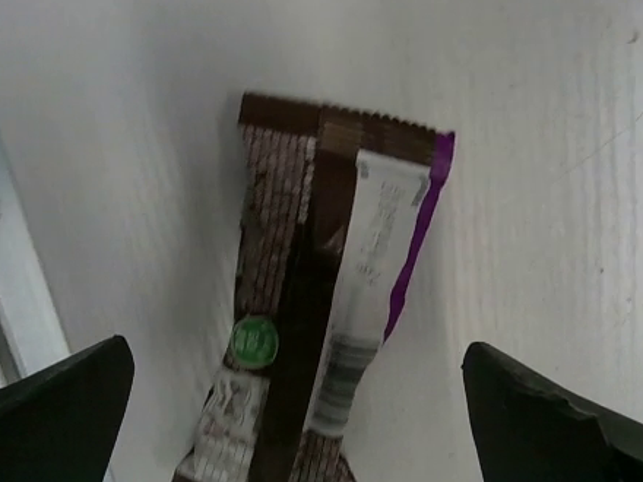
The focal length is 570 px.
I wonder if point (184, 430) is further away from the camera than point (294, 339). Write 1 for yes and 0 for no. 1
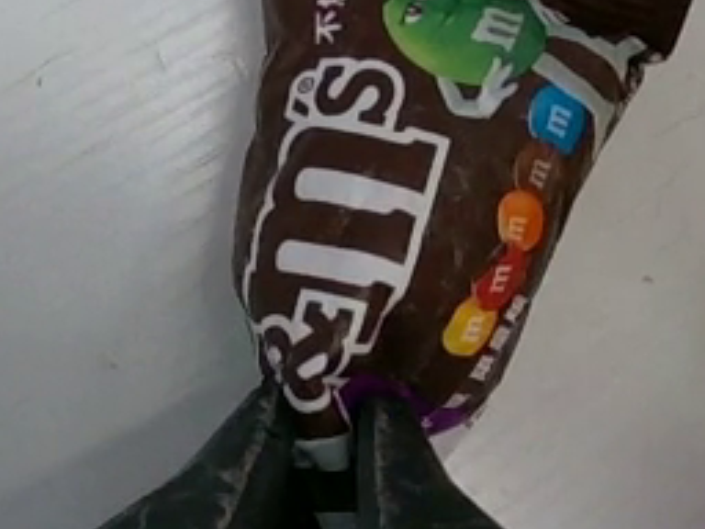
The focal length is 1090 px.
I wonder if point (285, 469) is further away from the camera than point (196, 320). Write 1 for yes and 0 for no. 0
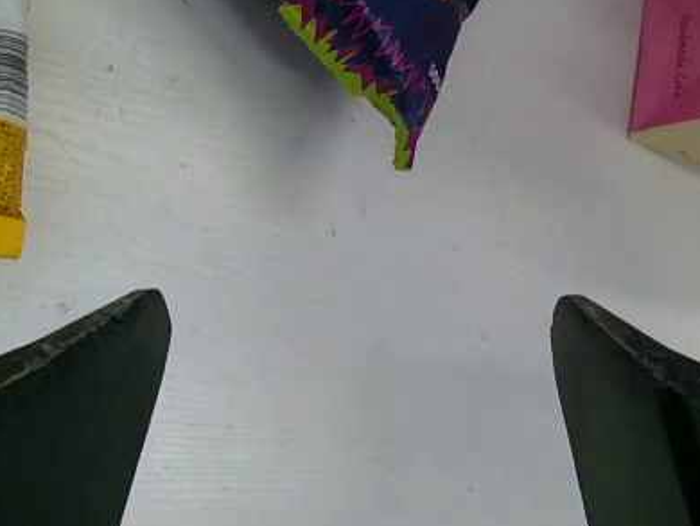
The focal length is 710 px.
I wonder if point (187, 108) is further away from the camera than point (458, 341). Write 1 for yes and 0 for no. 0
